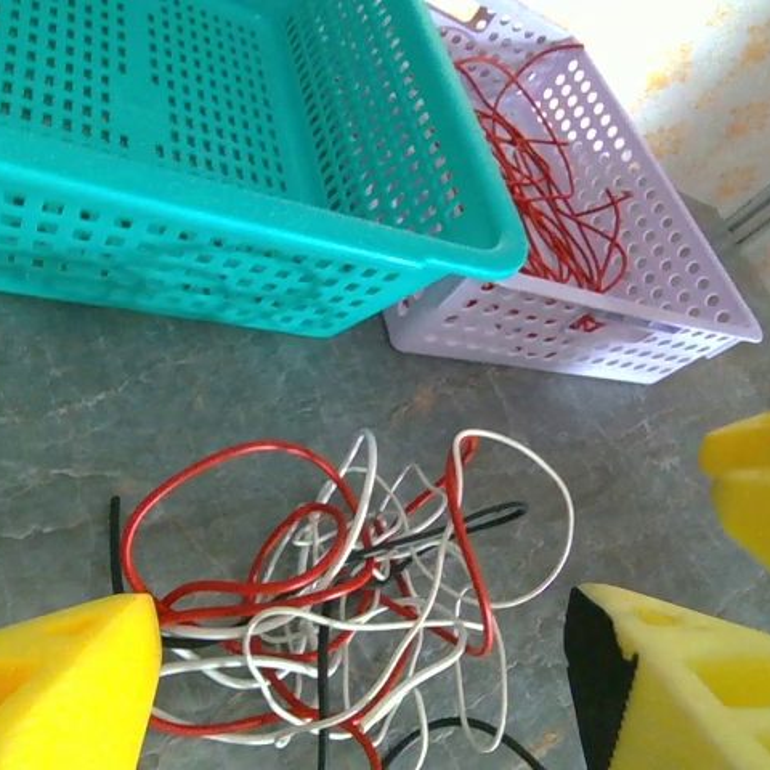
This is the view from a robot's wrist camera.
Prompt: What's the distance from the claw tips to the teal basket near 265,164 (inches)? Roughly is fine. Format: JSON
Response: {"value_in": 13}

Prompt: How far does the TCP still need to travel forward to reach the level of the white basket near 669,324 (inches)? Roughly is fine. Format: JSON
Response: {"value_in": 10}

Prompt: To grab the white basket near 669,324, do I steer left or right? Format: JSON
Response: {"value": "right"}

